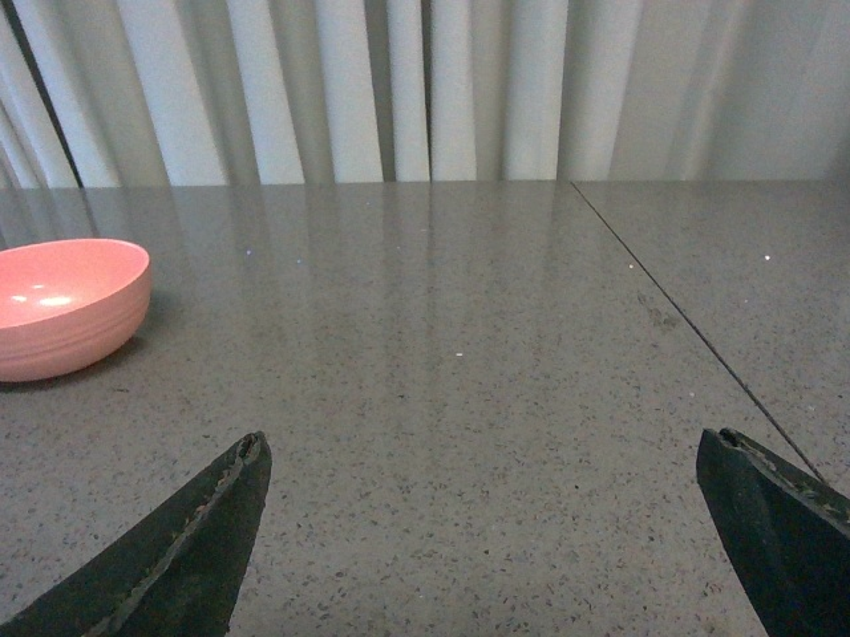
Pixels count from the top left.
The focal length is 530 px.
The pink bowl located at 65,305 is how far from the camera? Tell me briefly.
0.392 m from the camera.

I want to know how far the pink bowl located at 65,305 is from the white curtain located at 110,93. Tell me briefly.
The distance is about 0.438 m.

